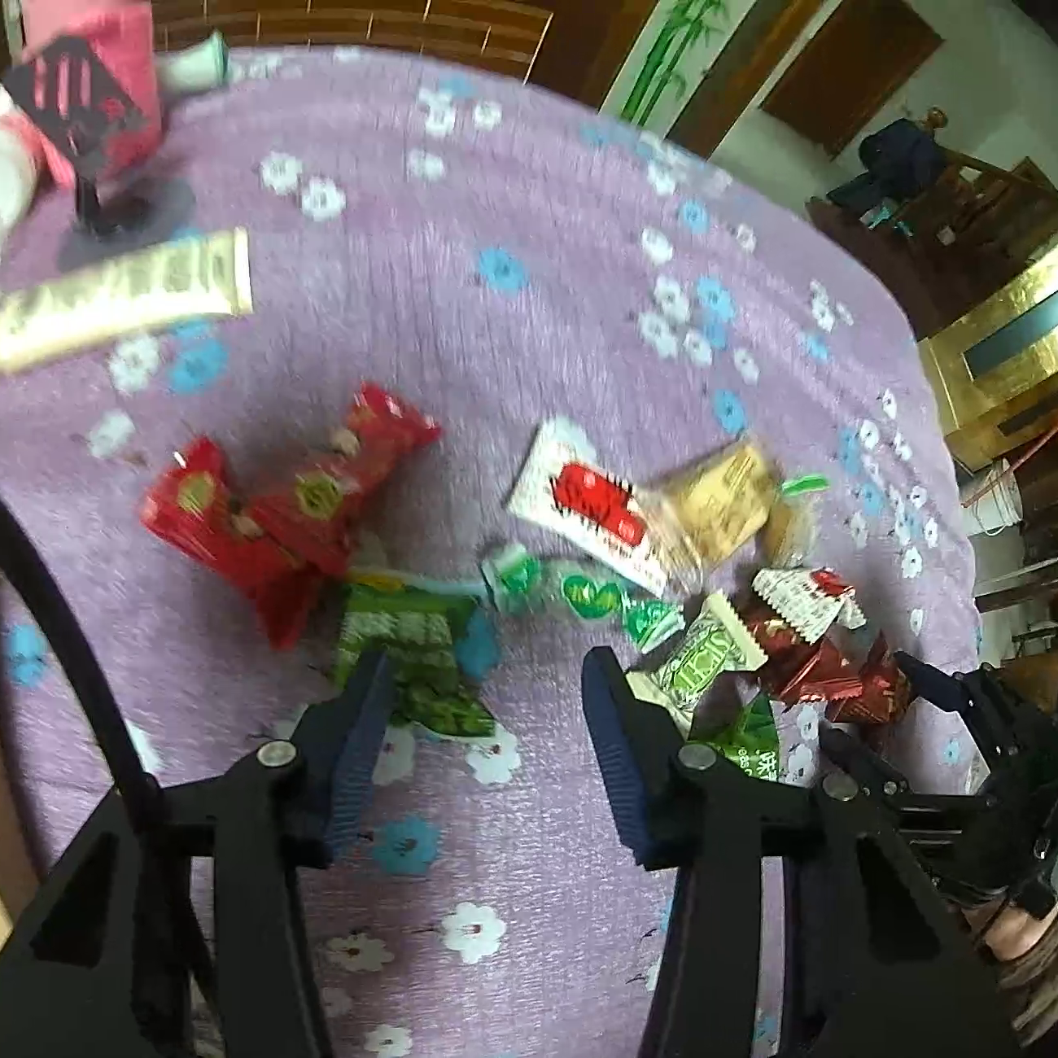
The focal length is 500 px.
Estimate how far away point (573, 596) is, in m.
0.163
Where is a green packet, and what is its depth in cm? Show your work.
Position in the image: (524, 582)
Endpoints: (576, 619), (592, 563)
Span in pixels = √((592 - 576)² + (619 - 563)²) = 58 px
Physical span ≈ 2.0 cm
Distance from the camera = focal length × physical span / span in pixels = 500 × 2.0 / 58 = 17.2 cm
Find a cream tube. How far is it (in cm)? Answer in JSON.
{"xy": [176, 281], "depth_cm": 15.4}
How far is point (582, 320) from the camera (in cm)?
21.4
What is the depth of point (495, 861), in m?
0.147
